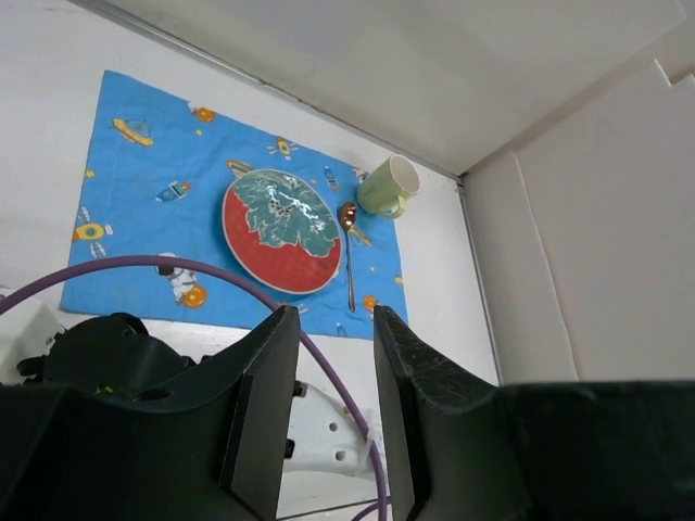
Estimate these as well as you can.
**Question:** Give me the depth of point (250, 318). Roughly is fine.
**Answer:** 0.60 metres

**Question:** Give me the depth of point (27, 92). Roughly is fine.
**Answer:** 0.52 metres

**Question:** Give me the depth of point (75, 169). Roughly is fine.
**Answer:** 0.52 metres

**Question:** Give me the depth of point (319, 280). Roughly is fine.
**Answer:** 0.68 metres

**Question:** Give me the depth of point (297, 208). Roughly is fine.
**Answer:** 0.72 metres

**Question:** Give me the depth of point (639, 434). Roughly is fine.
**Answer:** 0.03 metres

